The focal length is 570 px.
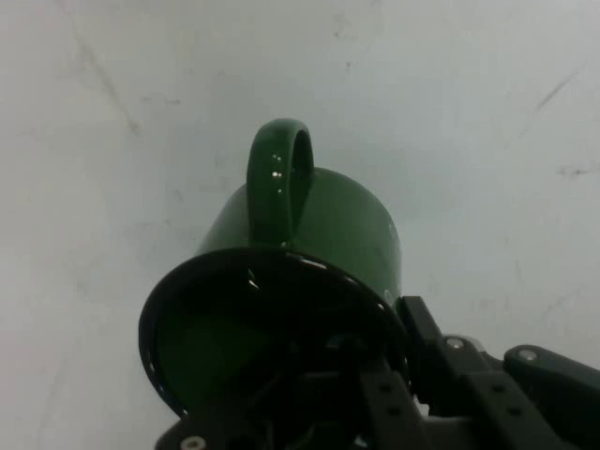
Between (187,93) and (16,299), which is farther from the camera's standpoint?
(16,299)

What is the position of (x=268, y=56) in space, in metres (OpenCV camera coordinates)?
(-0.016, -0.085, 0.287)

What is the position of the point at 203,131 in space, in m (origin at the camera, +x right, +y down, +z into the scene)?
(-0.051, -0.049, 0.299)

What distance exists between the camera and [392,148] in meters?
0.278

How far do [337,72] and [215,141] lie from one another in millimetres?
73

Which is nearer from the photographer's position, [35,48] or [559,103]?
[559,103]

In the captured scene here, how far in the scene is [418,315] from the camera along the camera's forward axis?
159mm

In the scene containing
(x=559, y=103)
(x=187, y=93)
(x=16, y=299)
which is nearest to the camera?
(x=559, y=103)

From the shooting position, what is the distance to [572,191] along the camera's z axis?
0.864ft

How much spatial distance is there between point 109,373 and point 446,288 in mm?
195

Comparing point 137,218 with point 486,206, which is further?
point 137,218

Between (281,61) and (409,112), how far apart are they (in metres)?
0.069

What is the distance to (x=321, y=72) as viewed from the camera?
282mm

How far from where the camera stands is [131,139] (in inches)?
12.13

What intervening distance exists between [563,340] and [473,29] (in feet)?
0.500

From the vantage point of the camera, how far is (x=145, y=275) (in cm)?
31.5

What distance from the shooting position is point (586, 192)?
26.2cm

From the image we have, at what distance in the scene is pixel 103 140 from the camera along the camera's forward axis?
1.022 ft

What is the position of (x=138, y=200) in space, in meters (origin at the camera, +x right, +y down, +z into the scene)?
(-0.089, -0.013, 0.311)

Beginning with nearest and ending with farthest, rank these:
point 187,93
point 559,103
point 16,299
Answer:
point 559,103, point 187,93, point 16,299

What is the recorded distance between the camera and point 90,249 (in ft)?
1.051

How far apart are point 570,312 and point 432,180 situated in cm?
8.9

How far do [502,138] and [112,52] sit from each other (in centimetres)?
20.5
